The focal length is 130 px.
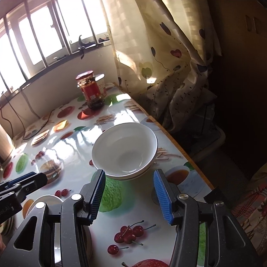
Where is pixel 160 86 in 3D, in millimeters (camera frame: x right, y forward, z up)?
(111, 489, 193)

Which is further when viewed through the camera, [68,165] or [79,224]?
[68,165]

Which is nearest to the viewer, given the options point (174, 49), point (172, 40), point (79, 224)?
point (79, 224)

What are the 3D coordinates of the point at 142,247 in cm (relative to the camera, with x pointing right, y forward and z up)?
(1.4, 12.8, -16.4)

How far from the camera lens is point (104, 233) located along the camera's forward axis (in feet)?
0.495

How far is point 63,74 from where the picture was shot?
51.9 centimetres

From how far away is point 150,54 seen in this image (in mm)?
414

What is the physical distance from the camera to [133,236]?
0.470 feet

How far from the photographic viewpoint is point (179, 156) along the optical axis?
0.754 ft

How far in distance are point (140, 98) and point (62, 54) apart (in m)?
0.475

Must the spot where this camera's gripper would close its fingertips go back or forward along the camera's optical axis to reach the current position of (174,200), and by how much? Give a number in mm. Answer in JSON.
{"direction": "back", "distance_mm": 56}

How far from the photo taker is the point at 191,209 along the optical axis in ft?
0.199

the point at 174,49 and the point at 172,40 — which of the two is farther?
the point at 174,49

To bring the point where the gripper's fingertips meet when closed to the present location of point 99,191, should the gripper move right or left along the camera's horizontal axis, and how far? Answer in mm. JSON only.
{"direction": "left", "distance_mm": 23}

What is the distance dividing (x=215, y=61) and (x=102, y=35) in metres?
0.689

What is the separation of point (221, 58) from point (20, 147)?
46.51 inches

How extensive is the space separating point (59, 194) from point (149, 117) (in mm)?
291

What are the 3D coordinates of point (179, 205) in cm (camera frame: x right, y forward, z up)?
(3.1, 7.0, -4.8)

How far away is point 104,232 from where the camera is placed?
15.3 cm

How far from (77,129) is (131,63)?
347 millimetres

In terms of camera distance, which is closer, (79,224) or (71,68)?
(79,224)

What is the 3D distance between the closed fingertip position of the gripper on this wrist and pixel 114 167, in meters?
0.101

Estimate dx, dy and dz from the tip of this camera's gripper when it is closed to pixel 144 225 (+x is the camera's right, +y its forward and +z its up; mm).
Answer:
(22, 26, -96)

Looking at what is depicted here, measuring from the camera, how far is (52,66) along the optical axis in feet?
1.547

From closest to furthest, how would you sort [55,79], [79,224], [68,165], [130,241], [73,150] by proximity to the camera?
[79,224]
[130,241]
[68,165]
[73,150]
[55,79]

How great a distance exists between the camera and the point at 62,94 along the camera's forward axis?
56.8 centimetres

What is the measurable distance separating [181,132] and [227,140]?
1.463 ft
